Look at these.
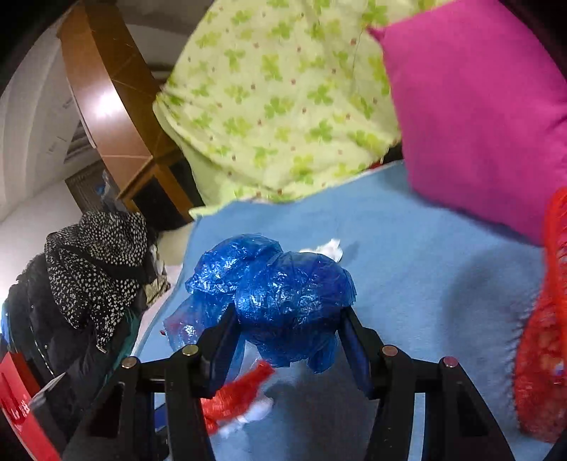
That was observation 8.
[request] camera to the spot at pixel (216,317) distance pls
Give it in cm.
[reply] 11.7cm
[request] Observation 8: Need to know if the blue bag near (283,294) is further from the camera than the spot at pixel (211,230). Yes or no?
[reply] no
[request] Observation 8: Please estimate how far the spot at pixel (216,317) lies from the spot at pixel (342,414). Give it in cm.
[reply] 16.8cm
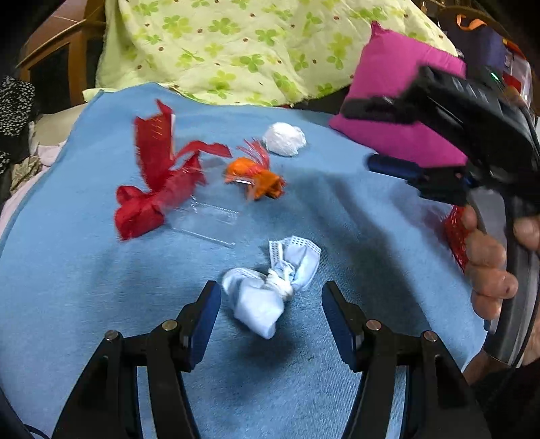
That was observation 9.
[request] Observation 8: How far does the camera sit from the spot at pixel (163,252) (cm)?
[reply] 84.8cm
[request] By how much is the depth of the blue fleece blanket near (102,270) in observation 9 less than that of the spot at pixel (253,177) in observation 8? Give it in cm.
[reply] 69.9cm
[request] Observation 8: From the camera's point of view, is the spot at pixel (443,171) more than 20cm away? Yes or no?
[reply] yes
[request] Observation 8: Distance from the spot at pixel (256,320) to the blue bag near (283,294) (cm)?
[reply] 1.9cm
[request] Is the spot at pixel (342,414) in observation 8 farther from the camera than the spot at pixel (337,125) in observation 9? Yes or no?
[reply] no
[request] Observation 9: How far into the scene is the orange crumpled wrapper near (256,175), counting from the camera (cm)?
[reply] 22.2cm
